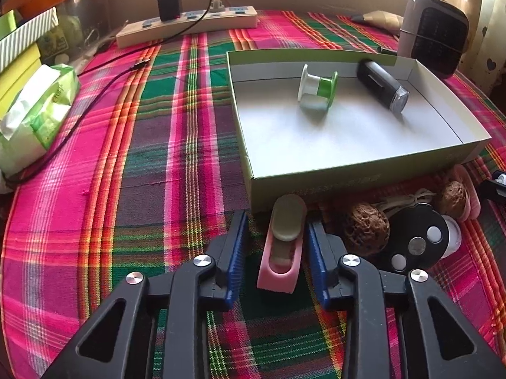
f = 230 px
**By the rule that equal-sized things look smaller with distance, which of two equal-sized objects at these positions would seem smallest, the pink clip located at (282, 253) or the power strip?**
the power strip

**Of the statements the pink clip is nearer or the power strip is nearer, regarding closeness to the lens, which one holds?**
the pink clip is nearer

